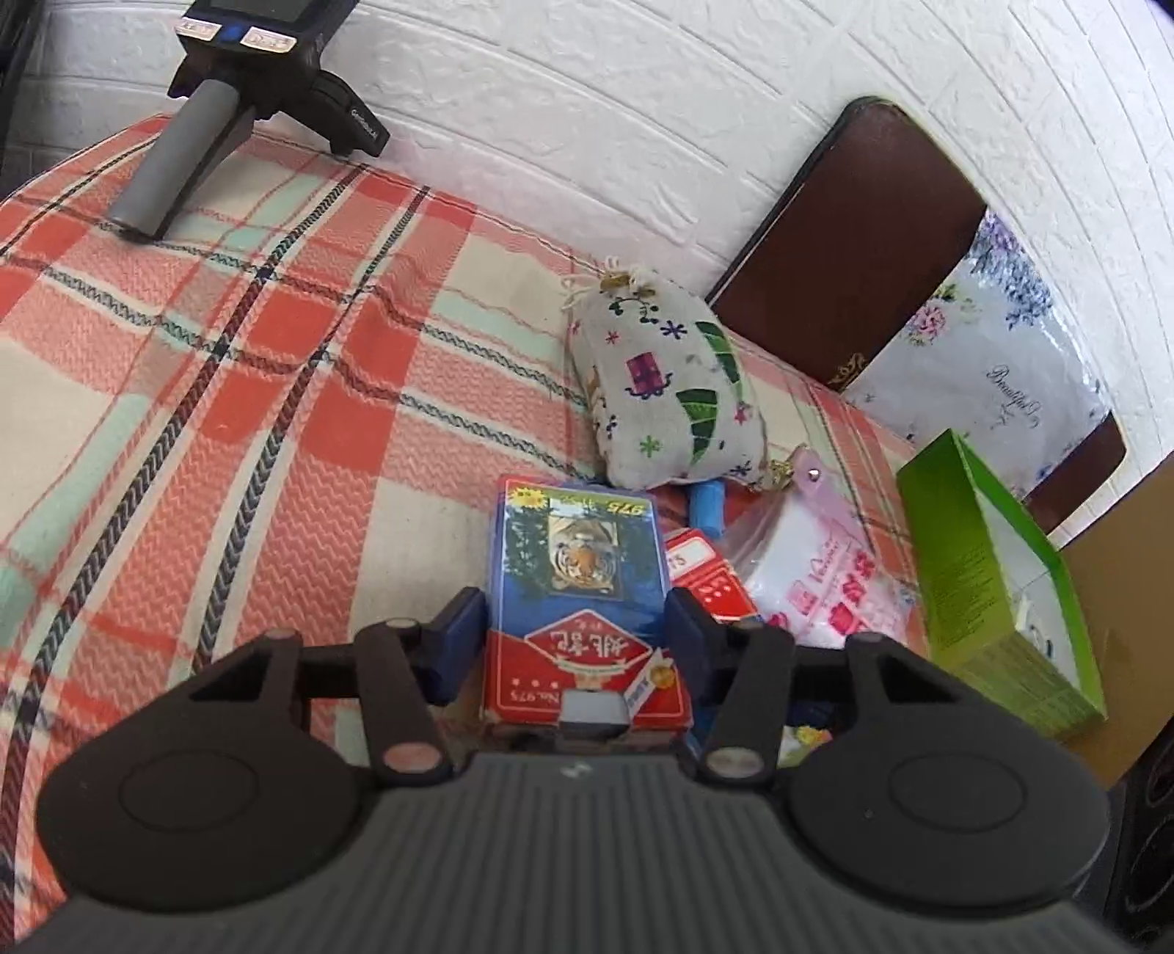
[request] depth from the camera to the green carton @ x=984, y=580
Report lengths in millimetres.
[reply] 281
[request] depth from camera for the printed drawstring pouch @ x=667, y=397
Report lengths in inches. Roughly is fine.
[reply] 9
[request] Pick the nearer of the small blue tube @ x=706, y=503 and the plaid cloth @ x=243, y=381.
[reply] plaid cloth
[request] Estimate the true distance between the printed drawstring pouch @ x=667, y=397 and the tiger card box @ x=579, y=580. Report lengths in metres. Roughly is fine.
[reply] 0.10
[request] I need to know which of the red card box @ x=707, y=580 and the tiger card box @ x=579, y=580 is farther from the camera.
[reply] red card box
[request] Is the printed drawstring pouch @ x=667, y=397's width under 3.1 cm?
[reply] No.
